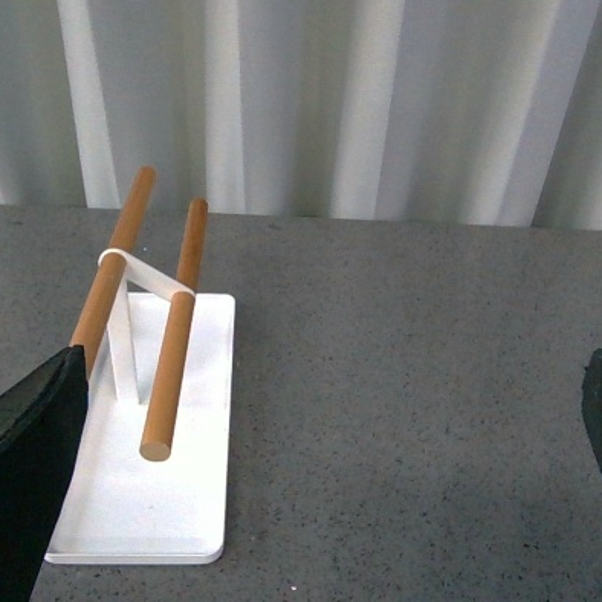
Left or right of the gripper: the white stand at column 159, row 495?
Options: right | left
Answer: left
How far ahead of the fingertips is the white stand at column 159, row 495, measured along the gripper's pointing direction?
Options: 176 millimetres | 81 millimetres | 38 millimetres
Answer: 176 millimetres
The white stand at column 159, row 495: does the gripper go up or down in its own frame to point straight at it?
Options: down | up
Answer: down
